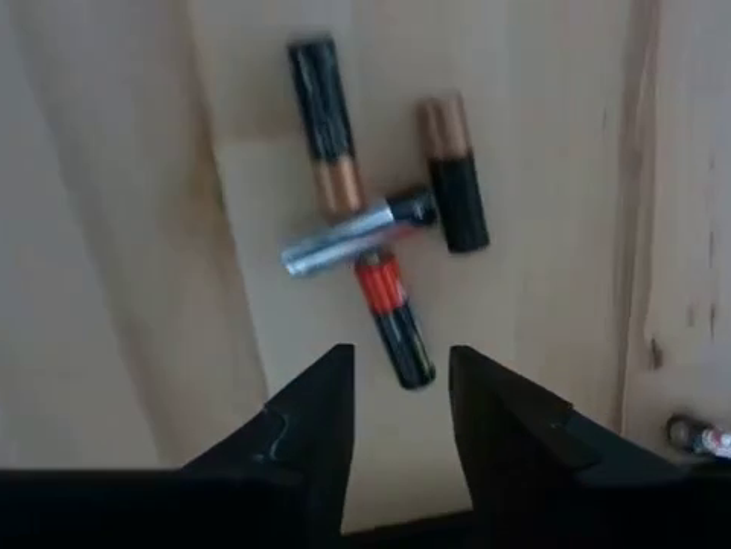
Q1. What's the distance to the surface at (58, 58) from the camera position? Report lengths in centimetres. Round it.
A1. about 13 cm

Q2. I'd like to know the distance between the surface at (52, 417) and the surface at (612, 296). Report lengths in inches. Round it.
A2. about 8 in

